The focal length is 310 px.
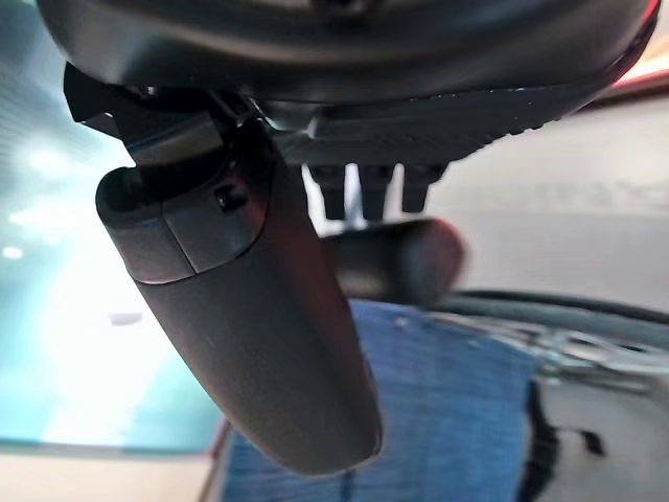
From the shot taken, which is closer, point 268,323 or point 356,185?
point 268,323

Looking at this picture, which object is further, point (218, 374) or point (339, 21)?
point (218, 374)

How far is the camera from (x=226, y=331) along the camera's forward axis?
6.1 cm

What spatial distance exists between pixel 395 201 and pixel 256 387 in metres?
0.11

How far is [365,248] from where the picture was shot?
0.334 ft

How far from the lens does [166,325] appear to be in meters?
0.06

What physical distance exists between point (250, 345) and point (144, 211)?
0.03 metres

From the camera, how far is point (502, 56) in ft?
0.14

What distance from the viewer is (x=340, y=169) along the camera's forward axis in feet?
0.41

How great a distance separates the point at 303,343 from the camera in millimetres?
63

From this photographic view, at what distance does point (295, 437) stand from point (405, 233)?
63 mm

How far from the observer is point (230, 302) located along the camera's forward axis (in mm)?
59

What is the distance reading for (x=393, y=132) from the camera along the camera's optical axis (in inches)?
2.45

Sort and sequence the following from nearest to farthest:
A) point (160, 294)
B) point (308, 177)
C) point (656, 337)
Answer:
point (160, 294) < point (308, 177) < point (656, 337)

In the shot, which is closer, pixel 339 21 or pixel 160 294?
pixel 339 21

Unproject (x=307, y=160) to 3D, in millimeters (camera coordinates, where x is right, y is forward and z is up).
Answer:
(-8, 95, 30)

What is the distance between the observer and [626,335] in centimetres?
28.8

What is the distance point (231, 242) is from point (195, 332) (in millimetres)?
21

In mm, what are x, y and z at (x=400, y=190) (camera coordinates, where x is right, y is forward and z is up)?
(31, 145, 32)

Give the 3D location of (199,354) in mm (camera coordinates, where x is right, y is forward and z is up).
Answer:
(-28, 65, -19)

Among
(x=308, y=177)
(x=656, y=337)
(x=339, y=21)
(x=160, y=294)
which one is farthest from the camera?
(x=656, y=337)

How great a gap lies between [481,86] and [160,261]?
0.06m
